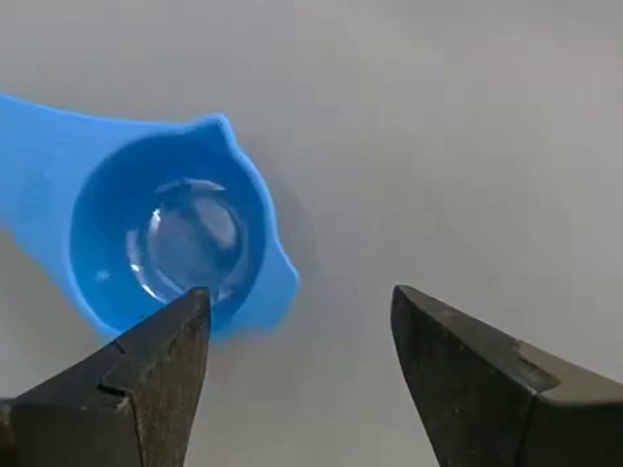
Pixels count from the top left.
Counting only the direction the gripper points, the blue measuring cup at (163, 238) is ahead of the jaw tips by 4 cm.
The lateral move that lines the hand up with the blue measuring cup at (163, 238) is 5 cm left.
